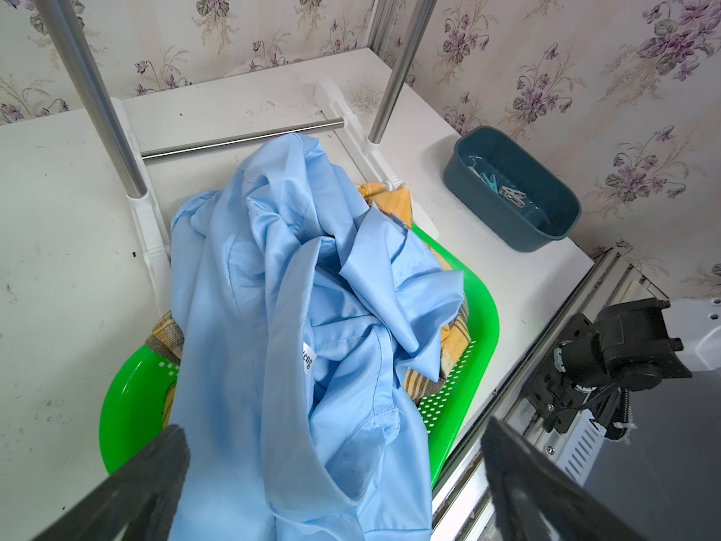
Camera distance of the blue-grey bin at (565, 219), in centimeters? Number only. 60
Which object lies further away from the lens, the spot at pixel (222, 464) or the spot at pixel (116, 339)? spot at pixel (116, 339)
For this image, is the spot at pixel (577, 126) less than 30 centimeters away from the camera? no
